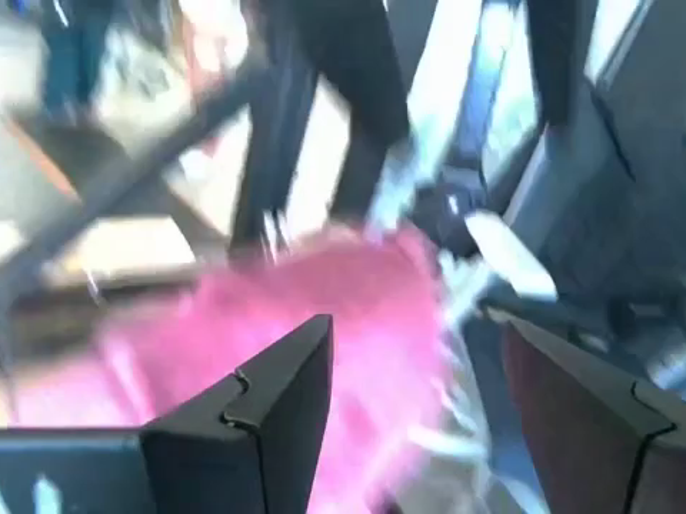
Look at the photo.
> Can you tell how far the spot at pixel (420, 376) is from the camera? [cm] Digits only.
18.5
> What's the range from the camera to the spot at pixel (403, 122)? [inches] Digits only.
5.9
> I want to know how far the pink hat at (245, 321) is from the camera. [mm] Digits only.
171
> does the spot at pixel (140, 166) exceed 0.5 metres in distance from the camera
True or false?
false
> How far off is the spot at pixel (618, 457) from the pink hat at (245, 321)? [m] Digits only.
0.132
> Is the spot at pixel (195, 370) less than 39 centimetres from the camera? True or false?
true
